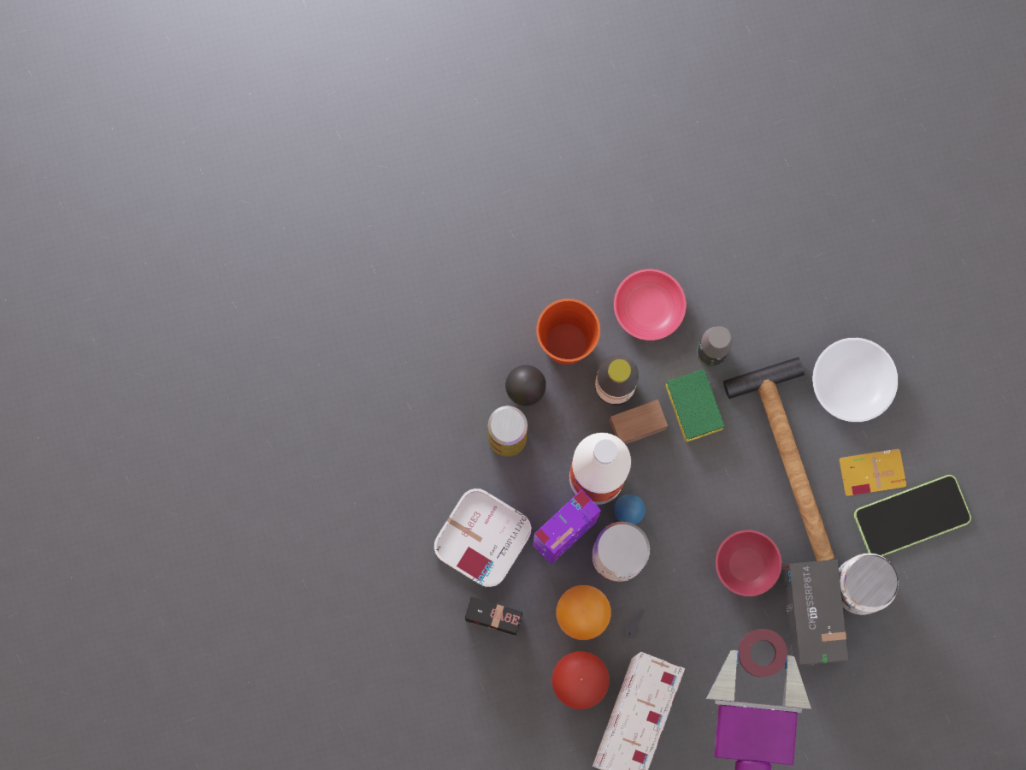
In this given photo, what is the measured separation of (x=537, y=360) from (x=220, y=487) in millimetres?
476

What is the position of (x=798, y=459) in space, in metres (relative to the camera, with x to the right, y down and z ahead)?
(0.394, 0.102, 3.269)

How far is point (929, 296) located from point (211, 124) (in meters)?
1.04

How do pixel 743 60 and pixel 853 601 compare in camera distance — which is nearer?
pixel 853 601

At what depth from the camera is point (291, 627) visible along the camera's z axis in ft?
10.68

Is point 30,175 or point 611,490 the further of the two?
point 30,175

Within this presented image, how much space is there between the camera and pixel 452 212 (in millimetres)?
3344

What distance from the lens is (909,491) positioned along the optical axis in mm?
3278

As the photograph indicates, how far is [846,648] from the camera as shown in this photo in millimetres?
3174

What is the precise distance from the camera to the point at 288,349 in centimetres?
331.4

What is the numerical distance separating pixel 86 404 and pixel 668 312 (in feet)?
2.70

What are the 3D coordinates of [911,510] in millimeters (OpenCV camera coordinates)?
(552, 173, 3274)

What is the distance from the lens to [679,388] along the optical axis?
10.743ft

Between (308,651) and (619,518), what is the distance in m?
0.47

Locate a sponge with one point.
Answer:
(694, 405)

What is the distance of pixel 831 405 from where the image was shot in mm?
3289

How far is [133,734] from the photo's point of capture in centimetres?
323.2

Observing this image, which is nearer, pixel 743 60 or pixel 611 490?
pixel 611 490
